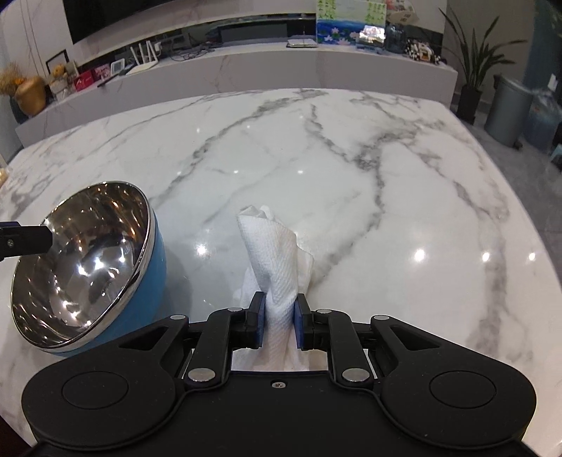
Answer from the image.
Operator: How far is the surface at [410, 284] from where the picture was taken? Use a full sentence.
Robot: Looking through the camera, the surface at [410, 284] is about 7.0 inches away.
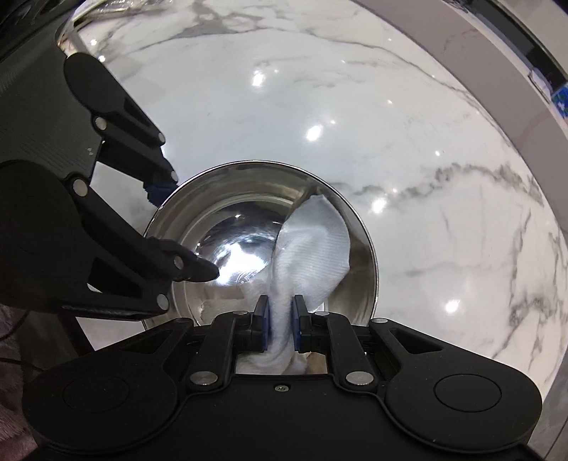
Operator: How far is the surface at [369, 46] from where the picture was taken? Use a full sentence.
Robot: Looking through the camera, the surface at [369, 46] is about 13.8 inches away.
